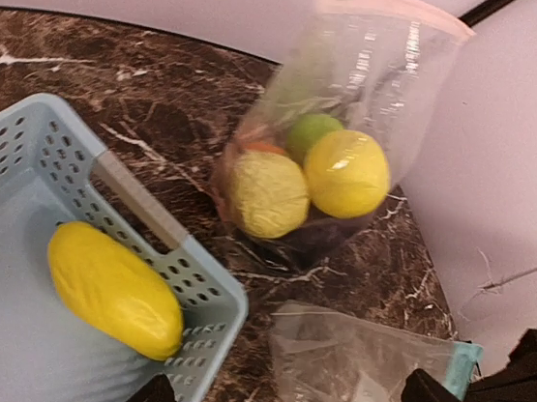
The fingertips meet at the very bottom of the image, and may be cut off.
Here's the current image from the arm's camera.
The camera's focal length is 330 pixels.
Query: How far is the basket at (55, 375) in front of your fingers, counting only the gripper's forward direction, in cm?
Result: Approx. 5.4 cm.
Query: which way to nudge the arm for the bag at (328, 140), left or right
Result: Right.
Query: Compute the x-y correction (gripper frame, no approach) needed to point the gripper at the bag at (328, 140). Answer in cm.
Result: Right: 3.4 cm; up: 3.6 cm.
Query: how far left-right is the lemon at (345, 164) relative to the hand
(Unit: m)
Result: Right: 0.046 m.
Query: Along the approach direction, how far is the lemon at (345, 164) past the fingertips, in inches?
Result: Approx. 7.5 in.
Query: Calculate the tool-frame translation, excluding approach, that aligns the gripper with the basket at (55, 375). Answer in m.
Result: Left: 0.163 m; down: 0.088 m.
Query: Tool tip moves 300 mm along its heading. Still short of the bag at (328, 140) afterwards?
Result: No.
